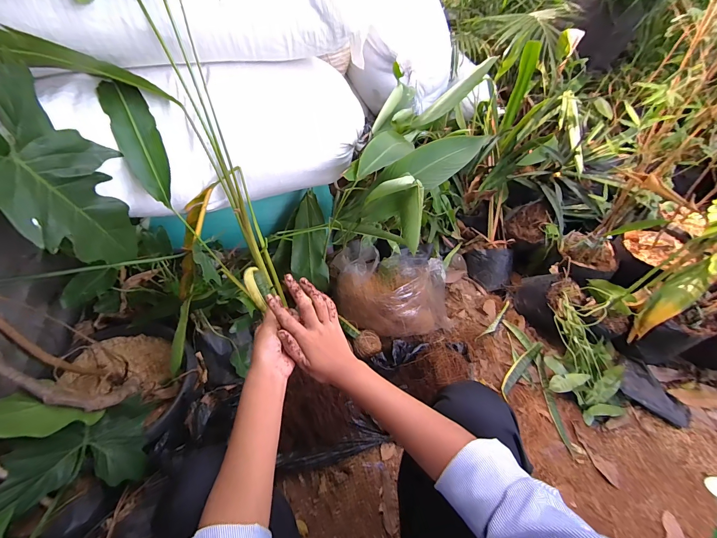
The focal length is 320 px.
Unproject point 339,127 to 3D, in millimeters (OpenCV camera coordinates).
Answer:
(-46, -342, 769)

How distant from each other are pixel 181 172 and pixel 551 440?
43.99 inches

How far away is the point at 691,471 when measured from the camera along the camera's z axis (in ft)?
2.778

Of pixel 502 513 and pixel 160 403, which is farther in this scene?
pixel 160 403

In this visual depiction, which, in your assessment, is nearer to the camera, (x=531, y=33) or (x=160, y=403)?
(x=160, y=403)

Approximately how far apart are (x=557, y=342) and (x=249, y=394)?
93.0 centimetres

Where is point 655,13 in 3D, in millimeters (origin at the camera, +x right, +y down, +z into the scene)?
(1294, -1110, 1382)

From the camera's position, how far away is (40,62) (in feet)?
1.660

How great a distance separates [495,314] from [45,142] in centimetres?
116.2

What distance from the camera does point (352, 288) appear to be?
2.956 feet

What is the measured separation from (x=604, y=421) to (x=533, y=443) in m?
0.245

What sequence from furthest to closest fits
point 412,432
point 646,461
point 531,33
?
point 531,33 > point 646,461 > point 412,432

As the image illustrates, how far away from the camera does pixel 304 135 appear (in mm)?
740

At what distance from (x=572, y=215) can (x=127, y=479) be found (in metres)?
1.610

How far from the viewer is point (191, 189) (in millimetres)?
681

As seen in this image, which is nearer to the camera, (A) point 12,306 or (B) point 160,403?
(A) point 12,306

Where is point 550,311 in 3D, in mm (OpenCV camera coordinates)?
(577, 127, 956)

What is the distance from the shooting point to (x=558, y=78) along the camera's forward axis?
114.0 cm

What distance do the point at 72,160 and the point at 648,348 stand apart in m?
1.458

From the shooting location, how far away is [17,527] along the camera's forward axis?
612mm

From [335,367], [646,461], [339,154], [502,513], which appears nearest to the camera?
[502,513]

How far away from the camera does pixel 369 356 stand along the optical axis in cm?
93.1

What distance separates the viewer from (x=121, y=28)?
515 millimetres
